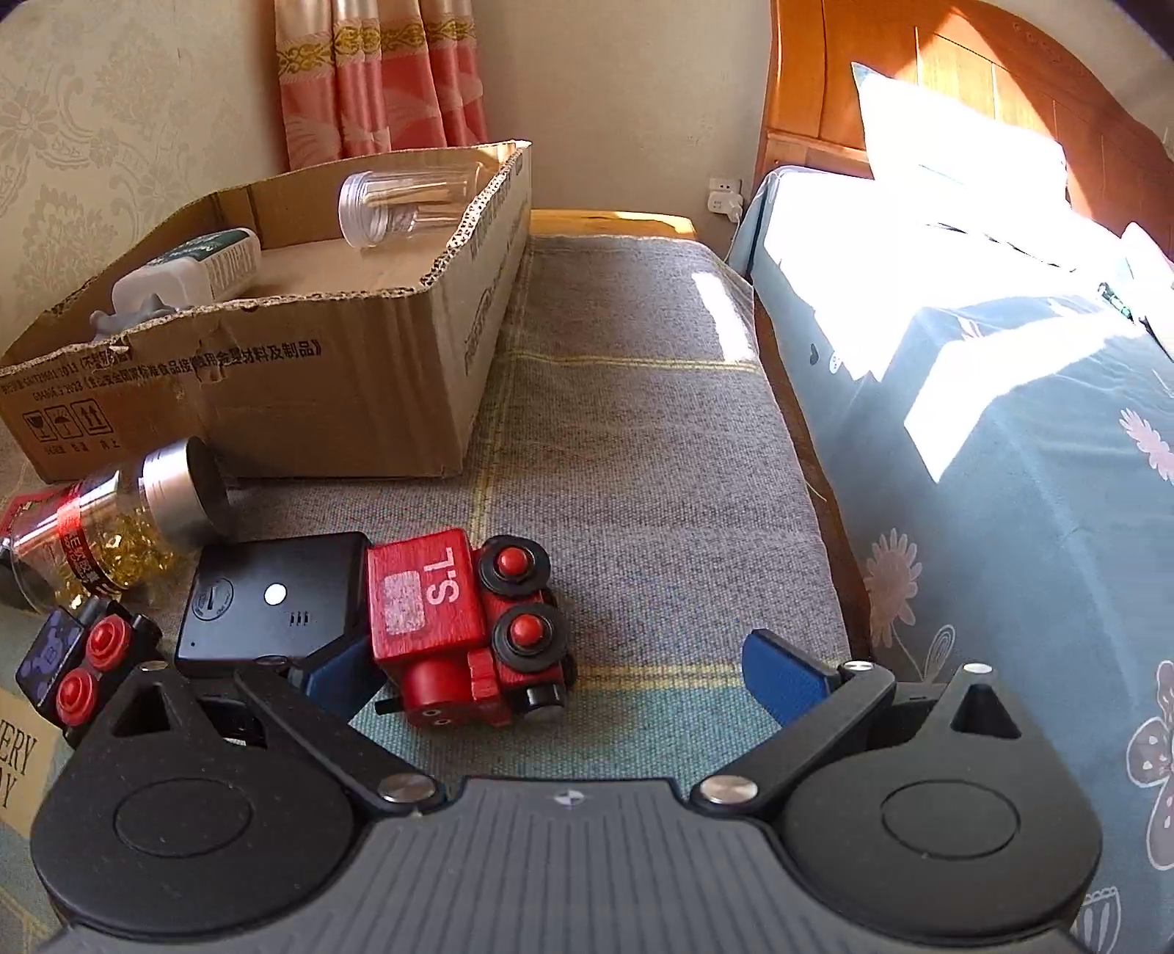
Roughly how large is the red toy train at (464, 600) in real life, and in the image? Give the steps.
Actual span ≈ 5.0 cm
Edge pixels: (454, 529), (482, 722)
Span in pixels = √((482 - 454)² + (722 - 529)²) = 195 px
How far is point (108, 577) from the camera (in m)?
0.141
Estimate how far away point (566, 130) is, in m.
1.110
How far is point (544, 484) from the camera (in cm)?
19.6
